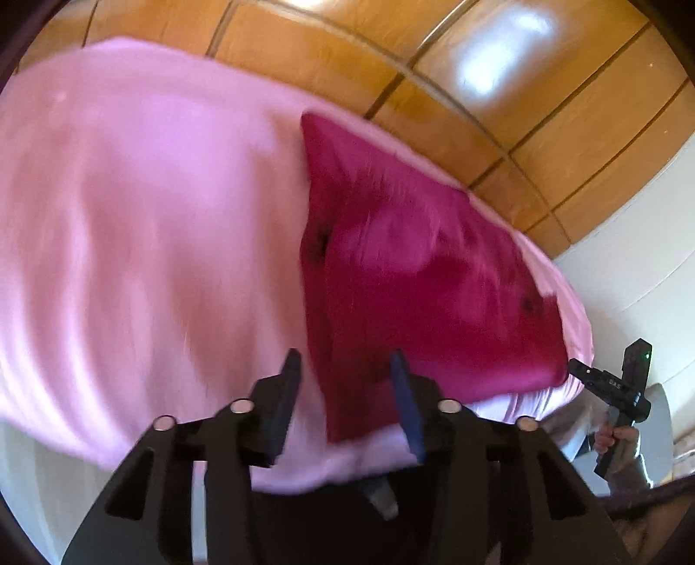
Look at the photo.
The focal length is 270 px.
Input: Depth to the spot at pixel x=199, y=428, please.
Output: 6.7cm.
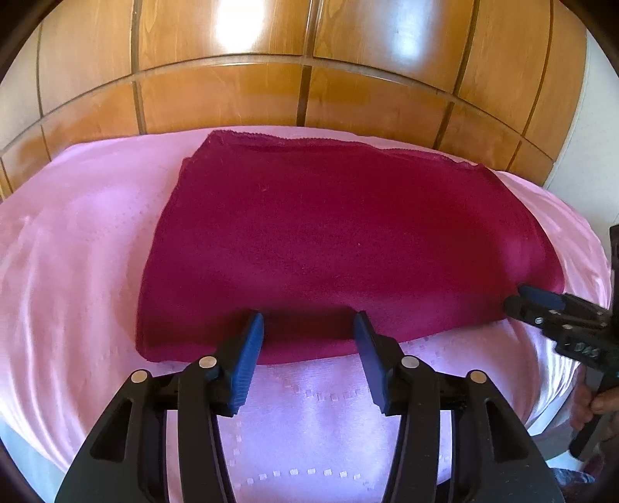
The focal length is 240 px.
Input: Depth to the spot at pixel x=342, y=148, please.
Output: 23.2cm.
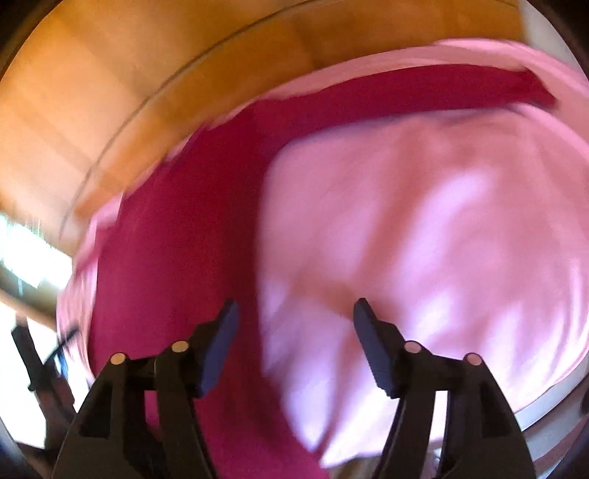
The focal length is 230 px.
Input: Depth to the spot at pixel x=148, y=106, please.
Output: 40.3cm.
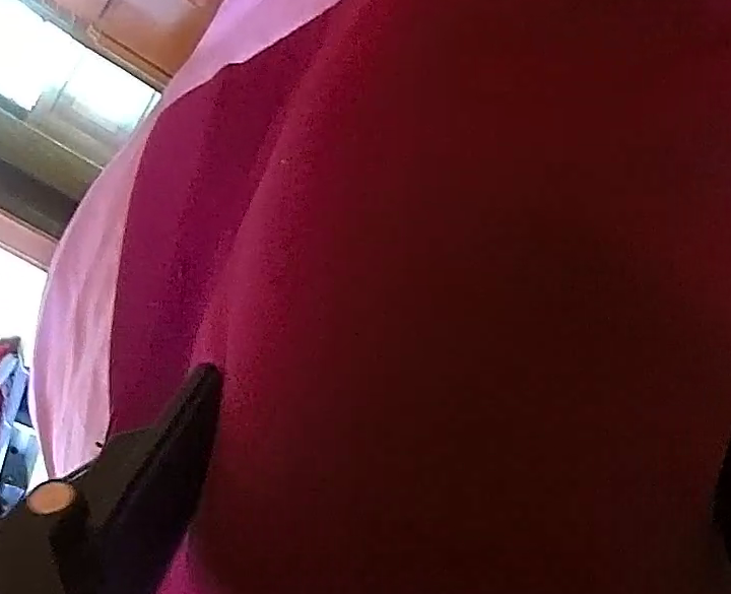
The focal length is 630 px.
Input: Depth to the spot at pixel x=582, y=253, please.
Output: 9.3cm.
